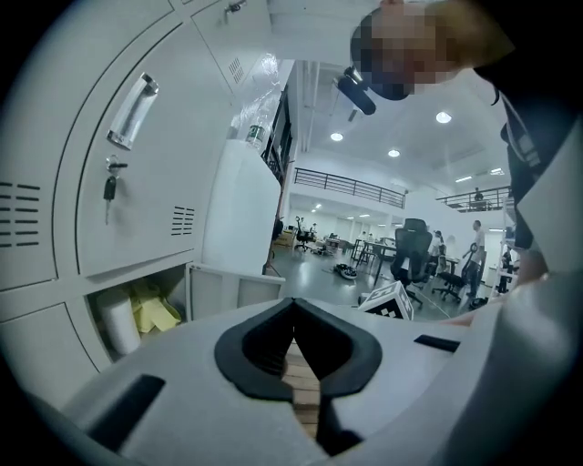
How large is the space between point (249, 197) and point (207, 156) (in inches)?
7.72

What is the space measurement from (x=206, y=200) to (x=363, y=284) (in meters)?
2.611

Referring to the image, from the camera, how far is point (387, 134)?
3.791 m

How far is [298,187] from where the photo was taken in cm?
514.3

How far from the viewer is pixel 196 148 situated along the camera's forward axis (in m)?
0.236

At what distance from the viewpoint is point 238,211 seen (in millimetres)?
403

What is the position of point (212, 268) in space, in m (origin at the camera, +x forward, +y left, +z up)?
(0.309, 0.198, -0.093)

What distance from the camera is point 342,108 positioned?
341.1 centimetres

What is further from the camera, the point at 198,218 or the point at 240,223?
the point at 240,223

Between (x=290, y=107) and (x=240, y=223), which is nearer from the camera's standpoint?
(x=240, y=223)

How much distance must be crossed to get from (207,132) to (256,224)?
38.3 cm

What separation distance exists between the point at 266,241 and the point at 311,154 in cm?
567.1

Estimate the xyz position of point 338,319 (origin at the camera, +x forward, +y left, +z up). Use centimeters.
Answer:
(7.0, -2.7, -5.1)

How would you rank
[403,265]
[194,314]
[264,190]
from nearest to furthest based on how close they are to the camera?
[194,314] → [264,190] → [403,265]

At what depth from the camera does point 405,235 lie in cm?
152.6

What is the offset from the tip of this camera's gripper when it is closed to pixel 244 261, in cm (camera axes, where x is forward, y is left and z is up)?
(41.3, 19.7, -6.5)

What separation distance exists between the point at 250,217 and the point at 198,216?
0.680ft

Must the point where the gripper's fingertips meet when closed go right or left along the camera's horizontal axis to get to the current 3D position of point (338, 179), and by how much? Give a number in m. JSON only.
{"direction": "right", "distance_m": 1.845}

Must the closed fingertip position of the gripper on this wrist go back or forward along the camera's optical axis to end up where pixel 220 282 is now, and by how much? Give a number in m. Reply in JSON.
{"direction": "forward", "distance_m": 0.206}

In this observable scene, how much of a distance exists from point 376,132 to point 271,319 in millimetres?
6172

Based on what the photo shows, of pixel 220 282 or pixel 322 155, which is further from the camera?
pixel 322 155

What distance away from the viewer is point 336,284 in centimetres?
210.5

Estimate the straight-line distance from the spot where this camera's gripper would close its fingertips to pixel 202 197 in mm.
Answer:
336

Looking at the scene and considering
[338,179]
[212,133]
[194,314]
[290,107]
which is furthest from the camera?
[338,179]

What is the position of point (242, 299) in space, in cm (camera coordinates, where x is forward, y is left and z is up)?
(32.7, 13.0, -17.9)

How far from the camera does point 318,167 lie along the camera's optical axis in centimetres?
522.1

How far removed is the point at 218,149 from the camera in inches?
12.27
